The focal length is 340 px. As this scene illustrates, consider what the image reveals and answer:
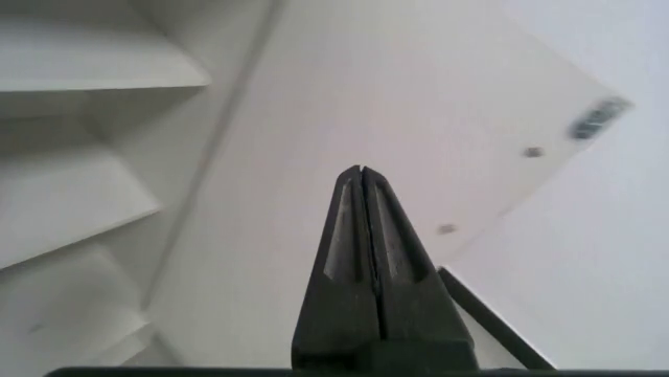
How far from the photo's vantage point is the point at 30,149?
0.300 meters

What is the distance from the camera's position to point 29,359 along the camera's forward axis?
318 mm

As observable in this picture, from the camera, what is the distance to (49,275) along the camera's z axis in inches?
15.08

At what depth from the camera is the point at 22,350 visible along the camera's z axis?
321 mm

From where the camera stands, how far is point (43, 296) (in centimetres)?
37.0
